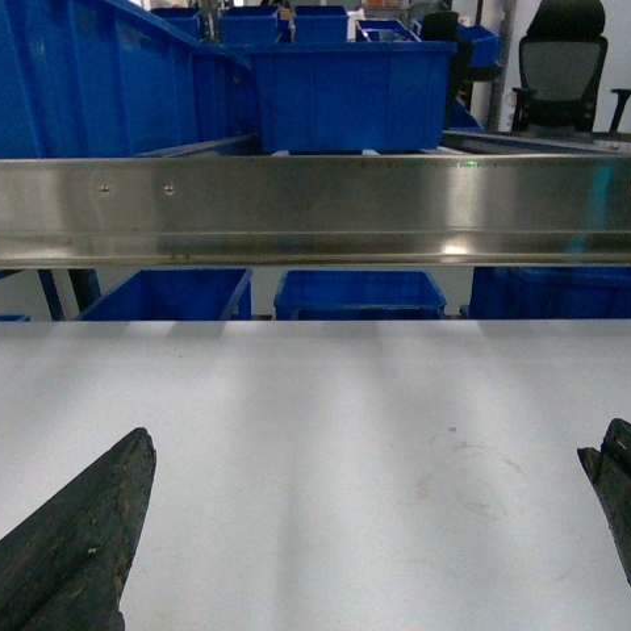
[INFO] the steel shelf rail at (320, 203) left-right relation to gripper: Left.
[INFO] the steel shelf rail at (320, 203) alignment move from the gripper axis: Left: 0.017 metres and down: 0.076 metres.
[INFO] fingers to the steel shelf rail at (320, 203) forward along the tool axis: 0.390 metres.
